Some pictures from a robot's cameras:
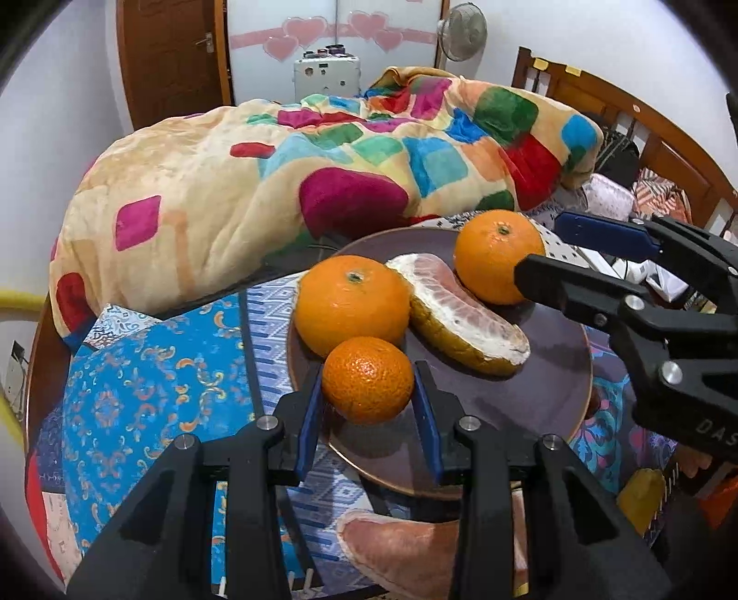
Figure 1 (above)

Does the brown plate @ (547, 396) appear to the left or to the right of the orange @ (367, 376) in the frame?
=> right
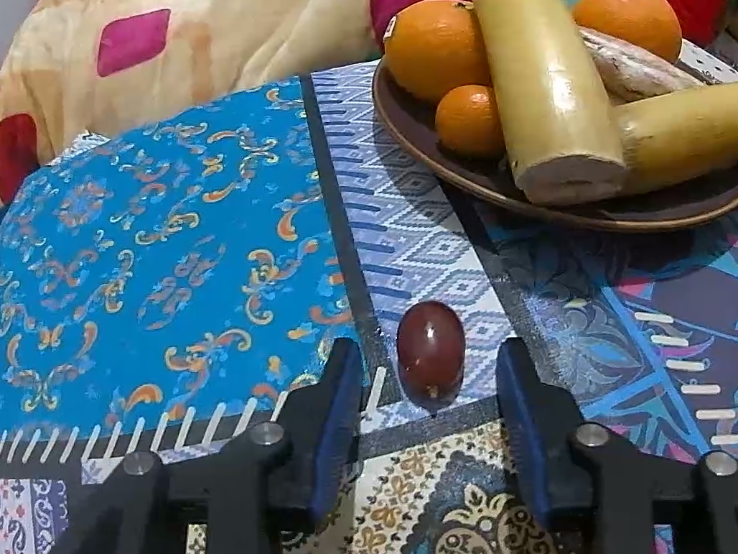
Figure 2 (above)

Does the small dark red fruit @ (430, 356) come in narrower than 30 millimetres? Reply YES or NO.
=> YES
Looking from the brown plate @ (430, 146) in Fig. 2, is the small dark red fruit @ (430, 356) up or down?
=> down
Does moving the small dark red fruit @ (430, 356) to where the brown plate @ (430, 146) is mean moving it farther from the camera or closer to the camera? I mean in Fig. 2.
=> farther
